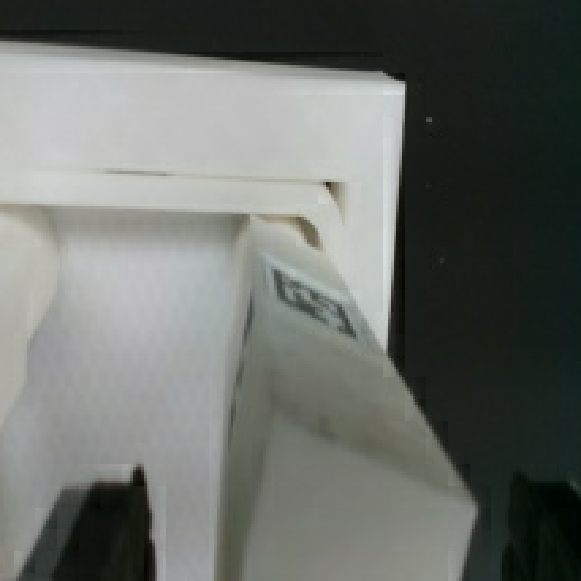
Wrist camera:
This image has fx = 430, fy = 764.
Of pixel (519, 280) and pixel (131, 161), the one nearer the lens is pixel (131, 161).
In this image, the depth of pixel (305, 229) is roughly 162 millimetres.
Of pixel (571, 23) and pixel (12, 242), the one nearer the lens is pixel (12, 242).
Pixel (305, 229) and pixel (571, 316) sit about 146 millimetres from each other.
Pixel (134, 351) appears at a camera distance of 186 millimetres.
